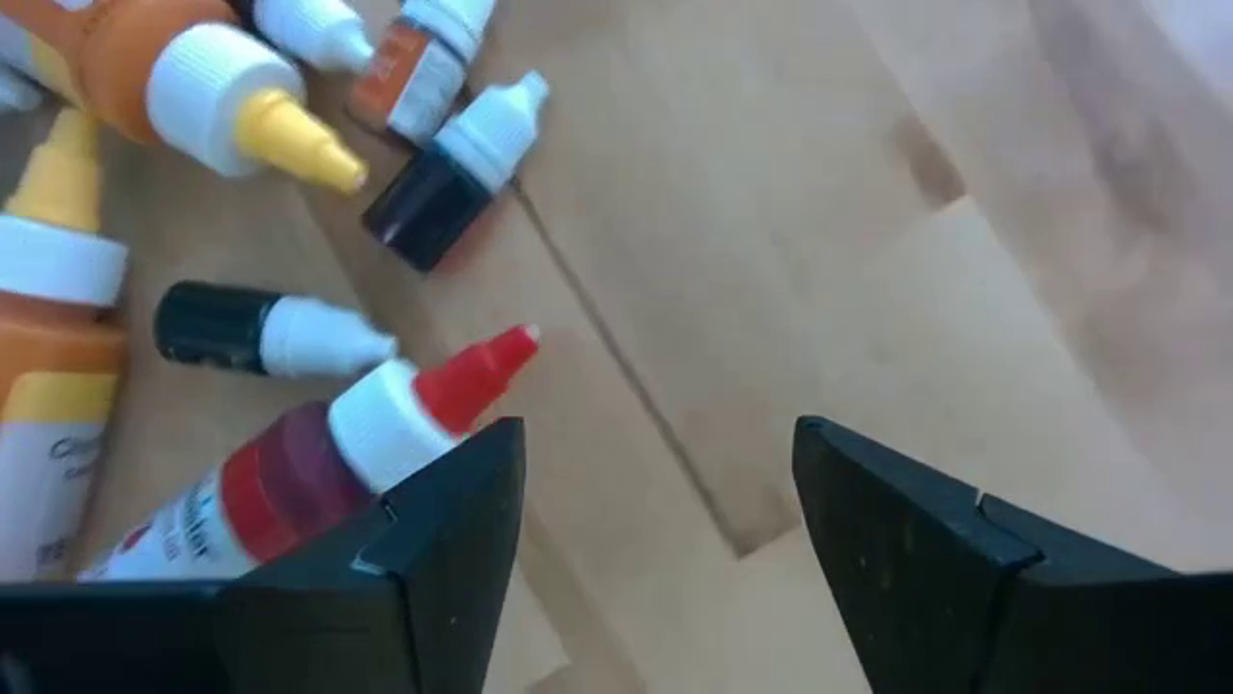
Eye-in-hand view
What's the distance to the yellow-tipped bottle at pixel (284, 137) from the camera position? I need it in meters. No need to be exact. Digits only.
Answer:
0.13
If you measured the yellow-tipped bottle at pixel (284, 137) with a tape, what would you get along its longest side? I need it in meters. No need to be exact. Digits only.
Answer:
0.03
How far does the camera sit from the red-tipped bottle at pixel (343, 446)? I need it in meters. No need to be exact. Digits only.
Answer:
0.12
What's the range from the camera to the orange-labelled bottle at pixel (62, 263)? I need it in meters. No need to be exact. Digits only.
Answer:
0.13
